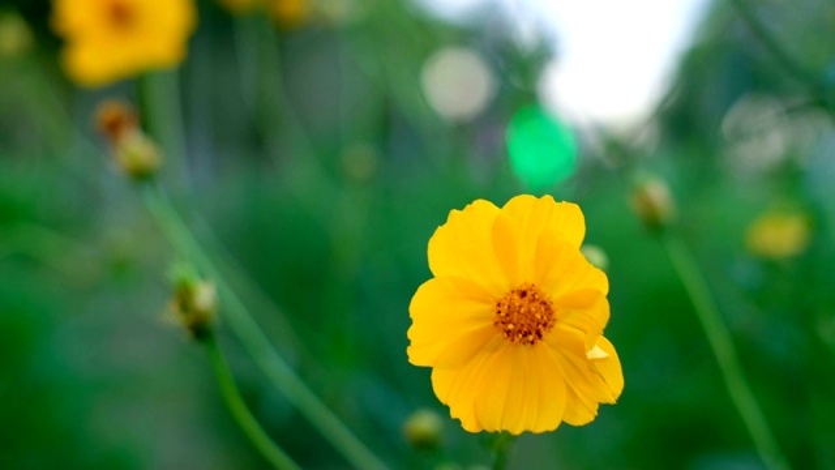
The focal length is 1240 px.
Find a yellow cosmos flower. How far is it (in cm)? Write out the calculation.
Location: (514, 319)
Endpoints: (491, 204), (538, 431)
Apparent size = √((538 - 491)² + (431 - 204)²) = 232 px
Actual size ≈ 4.7 cm
Depth = focal length · actual size / apparent size = 1240 · 4.7 / 232 = 25.1 cm
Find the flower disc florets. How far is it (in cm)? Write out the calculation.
Location: (525, 315)
Endpoints: (510, 341), (538, 289)
Apparent size = √((538 - 510)² + (341 - 289)²) = 59 px
Actual size ≈ 1.2 cm
Depth = focal length · actual size / apparent size = 1240 · 1.2 / 59 = 25.2 cm
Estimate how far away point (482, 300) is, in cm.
26.2
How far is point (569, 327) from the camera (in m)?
0.255
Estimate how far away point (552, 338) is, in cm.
25.9
